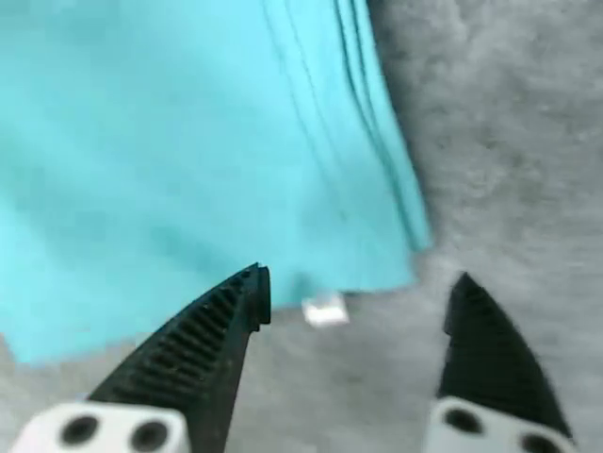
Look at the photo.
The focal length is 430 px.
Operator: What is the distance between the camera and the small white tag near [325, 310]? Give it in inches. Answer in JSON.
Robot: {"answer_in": 6.6}
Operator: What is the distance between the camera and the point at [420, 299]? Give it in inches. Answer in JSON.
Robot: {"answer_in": 6.5}
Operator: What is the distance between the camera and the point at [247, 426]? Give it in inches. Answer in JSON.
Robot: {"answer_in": 7.8}
